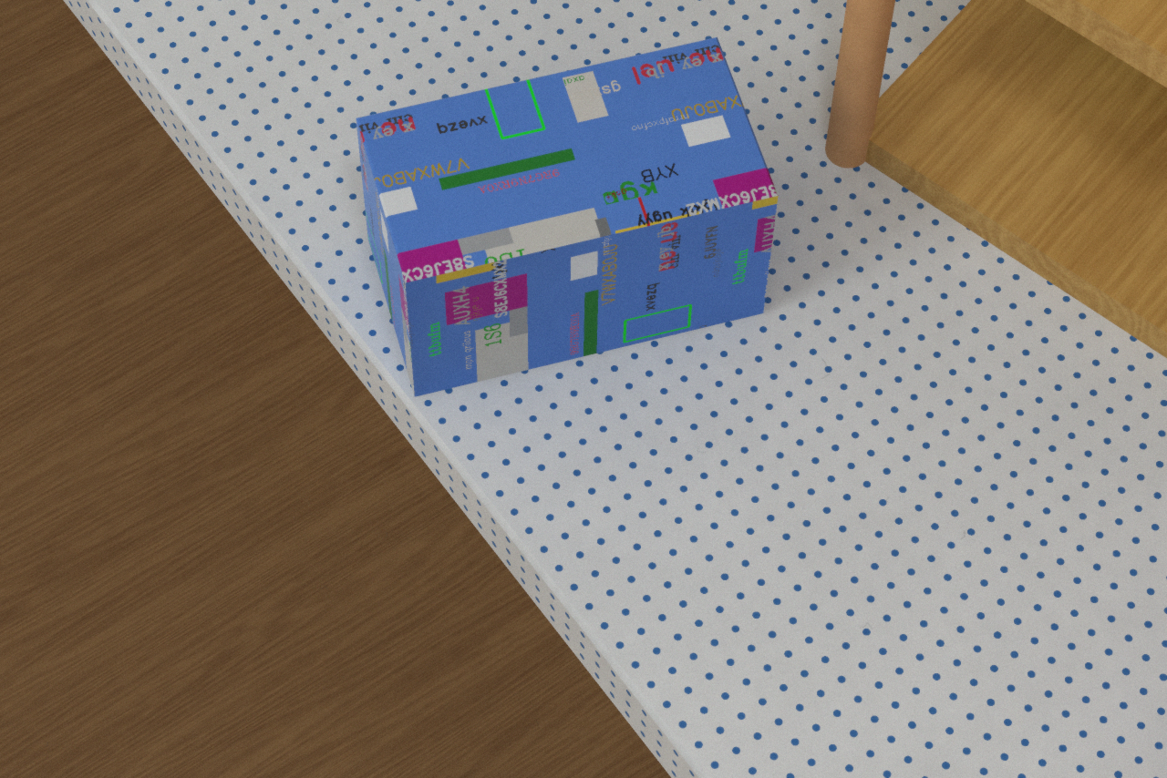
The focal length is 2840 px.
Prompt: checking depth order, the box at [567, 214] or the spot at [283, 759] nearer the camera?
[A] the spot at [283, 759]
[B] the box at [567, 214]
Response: B

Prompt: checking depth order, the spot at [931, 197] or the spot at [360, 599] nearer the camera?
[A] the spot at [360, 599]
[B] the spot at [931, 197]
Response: B

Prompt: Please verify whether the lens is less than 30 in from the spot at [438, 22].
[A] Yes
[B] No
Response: B

